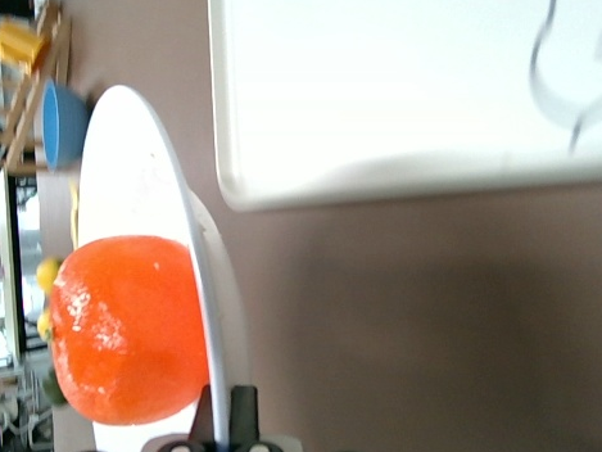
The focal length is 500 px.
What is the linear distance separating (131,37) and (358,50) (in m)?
0.392

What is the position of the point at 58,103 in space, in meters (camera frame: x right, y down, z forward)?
(-0.349, -0.177, 0.693)

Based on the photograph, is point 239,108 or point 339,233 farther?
point 239,108

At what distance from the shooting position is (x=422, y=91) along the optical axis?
0.241m

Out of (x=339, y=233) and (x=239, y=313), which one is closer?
(x=239, y=313)

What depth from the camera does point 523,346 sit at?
0.682 feet

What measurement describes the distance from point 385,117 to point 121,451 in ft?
0.707

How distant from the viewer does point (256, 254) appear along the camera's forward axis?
372 millimetres

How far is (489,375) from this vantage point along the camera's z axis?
0.221 meters

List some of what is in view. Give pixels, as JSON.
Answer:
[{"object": "plate", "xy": [218, 311]}]

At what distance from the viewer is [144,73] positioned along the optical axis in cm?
54.3

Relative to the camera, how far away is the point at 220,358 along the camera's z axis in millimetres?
133

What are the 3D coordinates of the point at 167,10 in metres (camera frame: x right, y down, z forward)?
(-0.131, -0.211, 0.480)

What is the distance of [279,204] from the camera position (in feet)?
1.125

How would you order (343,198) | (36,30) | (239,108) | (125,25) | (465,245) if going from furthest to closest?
1. (36,30)
2. (125,25)
3. (239,108)
4. (343,198)
5. (465,245)

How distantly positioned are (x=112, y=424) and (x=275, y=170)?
21.6 cm

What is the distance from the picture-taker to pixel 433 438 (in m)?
0.246

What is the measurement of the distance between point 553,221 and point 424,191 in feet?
0.205
